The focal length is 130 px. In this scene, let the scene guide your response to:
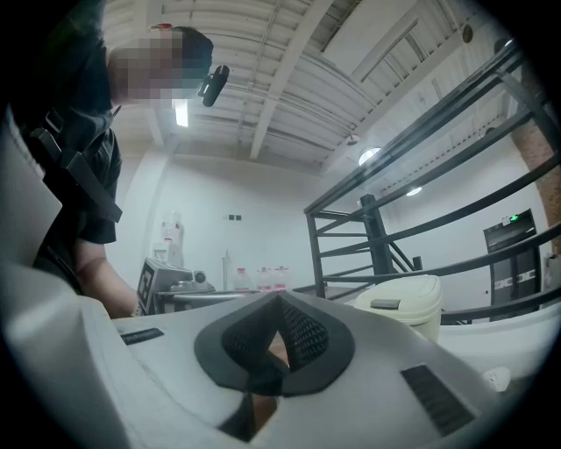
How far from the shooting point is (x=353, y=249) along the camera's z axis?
2.352 feet

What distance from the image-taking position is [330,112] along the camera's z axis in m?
2.21

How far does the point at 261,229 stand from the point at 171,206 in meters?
1.76

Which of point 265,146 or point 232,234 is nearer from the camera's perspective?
point 232,234

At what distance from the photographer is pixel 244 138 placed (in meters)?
2.74

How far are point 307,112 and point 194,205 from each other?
2.73 m

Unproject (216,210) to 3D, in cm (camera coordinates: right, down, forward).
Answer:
(-117.4, -20.3, 233.4)

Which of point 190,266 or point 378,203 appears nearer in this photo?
point 378,203

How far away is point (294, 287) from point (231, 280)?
1.12m

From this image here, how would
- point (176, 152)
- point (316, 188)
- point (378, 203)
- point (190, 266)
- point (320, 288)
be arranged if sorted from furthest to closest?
point (316, 188) → point (176, 152) → point (190, 266) → point (320, 288) → point (378, 203)

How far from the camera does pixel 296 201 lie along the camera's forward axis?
9.984 ft

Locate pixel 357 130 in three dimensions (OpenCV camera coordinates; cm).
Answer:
(180.6, -213.9, 246.9)

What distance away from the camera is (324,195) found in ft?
3.23

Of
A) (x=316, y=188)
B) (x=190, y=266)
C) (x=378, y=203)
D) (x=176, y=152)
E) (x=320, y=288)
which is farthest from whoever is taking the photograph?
(x=316, y=188)

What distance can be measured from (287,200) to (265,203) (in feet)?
1.74

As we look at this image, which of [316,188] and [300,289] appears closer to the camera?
[300,289]

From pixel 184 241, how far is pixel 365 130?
4.25 meters

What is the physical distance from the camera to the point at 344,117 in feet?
7.47

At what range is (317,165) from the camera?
3723 mm

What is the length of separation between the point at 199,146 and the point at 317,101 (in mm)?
2749

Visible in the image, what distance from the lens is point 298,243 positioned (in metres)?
2.67

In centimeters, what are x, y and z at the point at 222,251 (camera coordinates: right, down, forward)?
(-98.6, 50.5, 213.3)

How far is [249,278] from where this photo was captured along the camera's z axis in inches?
80.01
